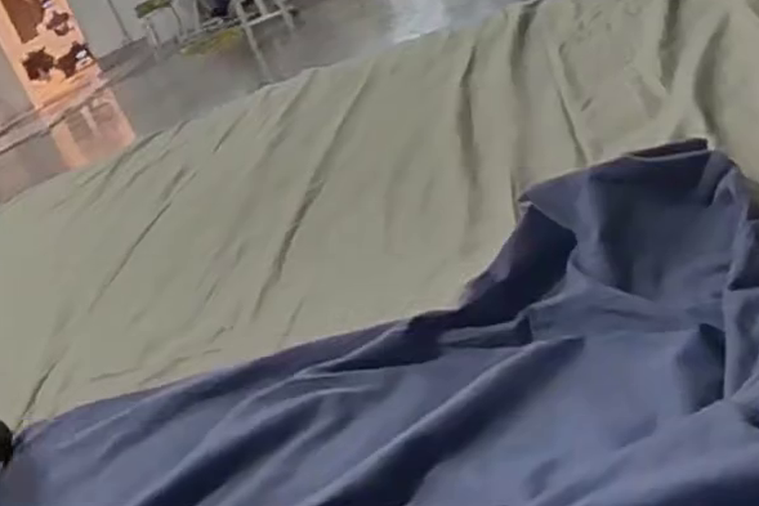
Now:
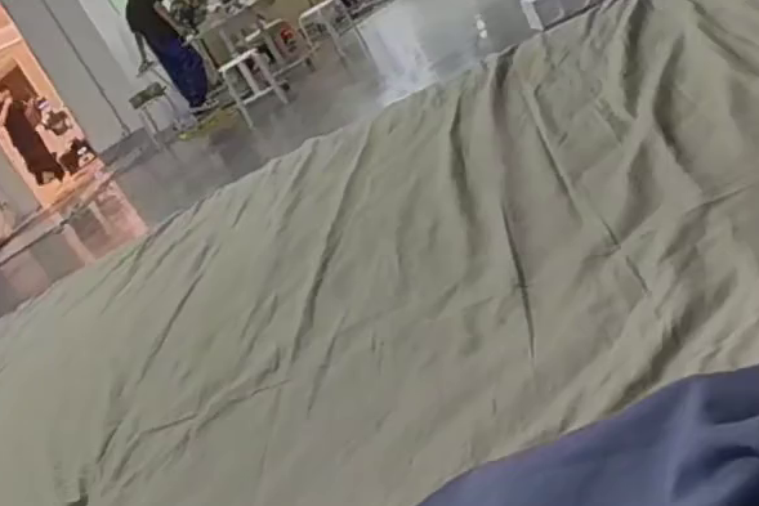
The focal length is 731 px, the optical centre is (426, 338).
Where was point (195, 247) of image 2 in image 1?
[169, 170]
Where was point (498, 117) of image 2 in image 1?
[515, 72]
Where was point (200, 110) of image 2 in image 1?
[204, 26]
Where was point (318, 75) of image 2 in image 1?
[329, 5]
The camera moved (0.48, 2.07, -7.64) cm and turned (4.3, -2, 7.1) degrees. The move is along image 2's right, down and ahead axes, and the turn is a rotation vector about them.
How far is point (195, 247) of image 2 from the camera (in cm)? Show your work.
Match in image 1: (169, 170)
Lens distortion: too large to triangulate
Estimated depth ≈ 105.0 cm
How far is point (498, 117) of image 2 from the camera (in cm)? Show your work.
Match in image 1: (515, 72)
Lens distortion: too large to triangulate
Estimated depth ≈ 86.0 cm
